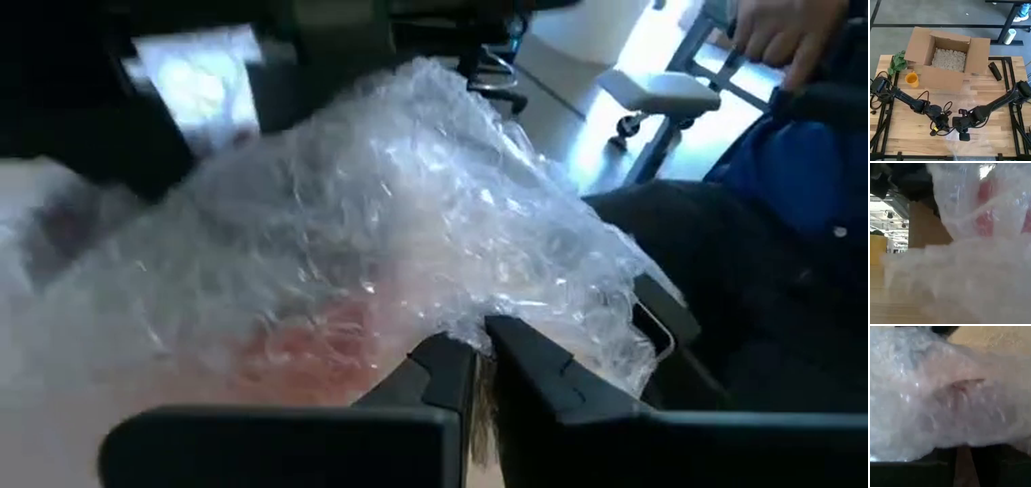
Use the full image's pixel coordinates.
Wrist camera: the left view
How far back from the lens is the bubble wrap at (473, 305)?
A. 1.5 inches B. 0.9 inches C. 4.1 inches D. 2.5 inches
C.
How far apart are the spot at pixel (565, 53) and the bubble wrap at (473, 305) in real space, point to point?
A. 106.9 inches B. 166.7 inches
A.
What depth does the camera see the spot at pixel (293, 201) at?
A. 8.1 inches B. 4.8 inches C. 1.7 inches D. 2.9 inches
B.
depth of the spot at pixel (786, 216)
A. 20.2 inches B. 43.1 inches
A.
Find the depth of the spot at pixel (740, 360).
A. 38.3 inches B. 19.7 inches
B.
